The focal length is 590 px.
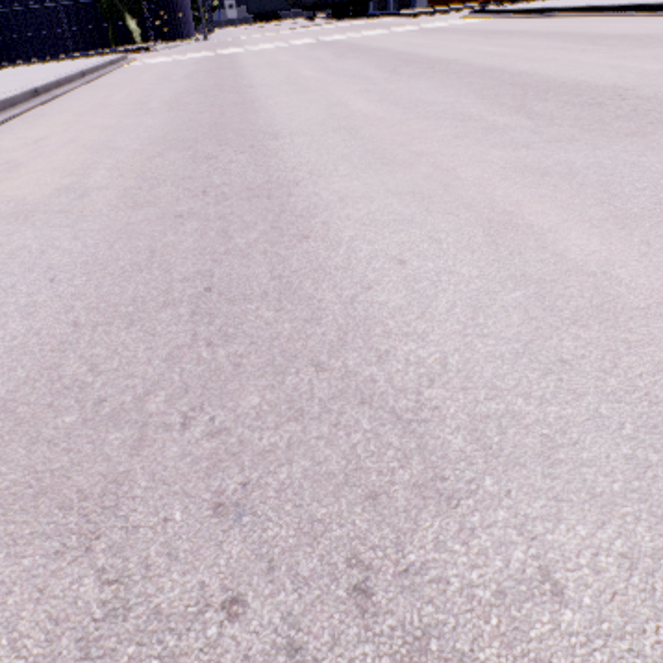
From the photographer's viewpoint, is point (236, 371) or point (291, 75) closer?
point (236, 371)

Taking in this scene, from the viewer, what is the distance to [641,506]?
4.73ft

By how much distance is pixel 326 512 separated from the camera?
4.93 feet

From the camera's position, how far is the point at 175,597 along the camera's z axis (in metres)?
1.32

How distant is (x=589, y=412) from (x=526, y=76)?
7.38 metres

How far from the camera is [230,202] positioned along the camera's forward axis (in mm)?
4010

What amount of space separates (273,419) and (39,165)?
17.4 ft

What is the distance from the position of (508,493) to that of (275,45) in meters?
24.5

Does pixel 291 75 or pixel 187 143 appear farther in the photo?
pixel 291 75

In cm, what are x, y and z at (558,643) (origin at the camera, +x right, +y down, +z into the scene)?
(43, 59, 117)

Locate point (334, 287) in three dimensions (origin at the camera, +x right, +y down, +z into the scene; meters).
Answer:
(0.01, -0.20, 2.65)

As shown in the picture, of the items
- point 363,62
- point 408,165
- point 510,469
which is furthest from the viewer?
point 363,62

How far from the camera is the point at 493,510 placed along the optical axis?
1467 millimetres

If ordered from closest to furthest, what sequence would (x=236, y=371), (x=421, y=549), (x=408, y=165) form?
(x=421, y=549), (x=236, y=371), (x=408, y=165)

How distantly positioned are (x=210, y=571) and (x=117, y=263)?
222 centimetres

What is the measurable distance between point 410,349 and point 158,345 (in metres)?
0.99

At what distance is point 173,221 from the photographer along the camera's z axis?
3.77 meters

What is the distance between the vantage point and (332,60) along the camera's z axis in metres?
13.7

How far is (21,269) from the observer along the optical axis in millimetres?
3248

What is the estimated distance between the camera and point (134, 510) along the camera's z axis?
1562mm

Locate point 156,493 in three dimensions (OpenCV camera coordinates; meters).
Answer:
(-0.48, 0.44, 1.61)

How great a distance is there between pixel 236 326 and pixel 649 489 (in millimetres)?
1538

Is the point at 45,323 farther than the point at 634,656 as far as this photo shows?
Yes
